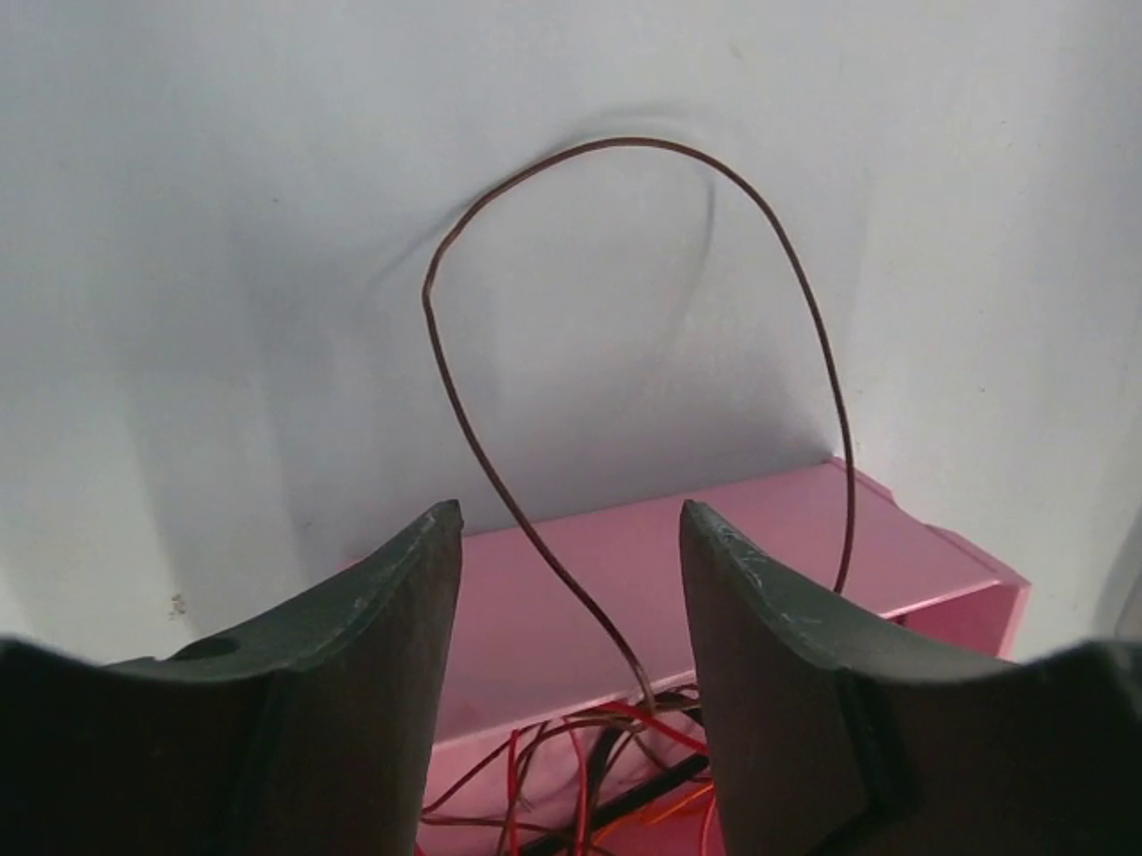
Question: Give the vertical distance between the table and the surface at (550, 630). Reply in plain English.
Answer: It's 5.0 centimetres up.

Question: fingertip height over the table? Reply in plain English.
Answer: I'd estimate 5.0 centimetres.

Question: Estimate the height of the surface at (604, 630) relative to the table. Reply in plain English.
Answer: Its height is 5.4 centimetres.

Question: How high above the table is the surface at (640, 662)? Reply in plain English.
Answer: Its height is 6.6 centimetres.

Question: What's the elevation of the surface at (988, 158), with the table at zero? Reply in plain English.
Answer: Its height is 0.0 centimetres.

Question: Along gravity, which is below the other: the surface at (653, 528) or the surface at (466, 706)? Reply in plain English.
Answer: The surface at (653, 528) is lower.

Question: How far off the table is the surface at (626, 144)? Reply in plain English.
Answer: Its height is 0.0 centimetres.

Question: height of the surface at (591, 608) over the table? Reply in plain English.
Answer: Its height is 4.6 centimetres.

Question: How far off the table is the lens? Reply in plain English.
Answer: It's 17.3 centimetres up.

